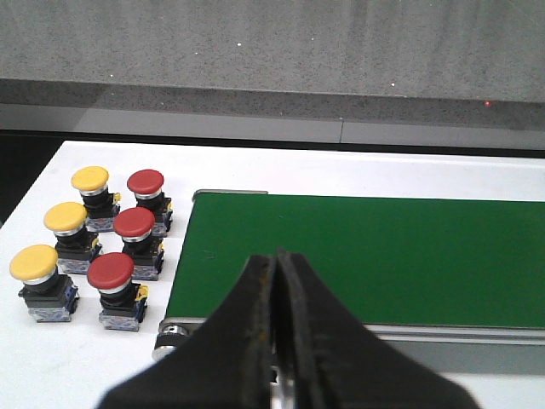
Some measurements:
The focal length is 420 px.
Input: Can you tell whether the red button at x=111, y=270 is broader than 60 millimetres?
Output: no
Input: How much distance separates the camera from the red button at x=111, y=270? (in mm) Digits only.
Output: 356
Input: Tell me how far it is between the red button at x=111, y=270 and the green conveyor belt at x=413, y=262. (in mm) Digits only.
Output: 263
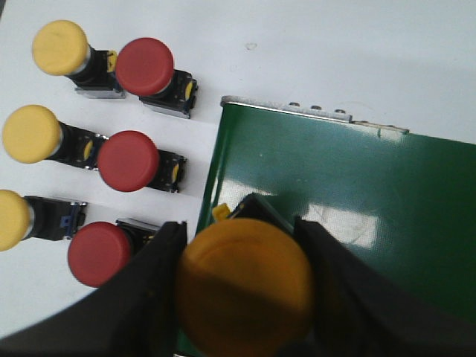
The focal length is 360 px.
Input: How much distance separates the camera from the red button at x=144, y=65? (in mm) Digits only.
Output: 229
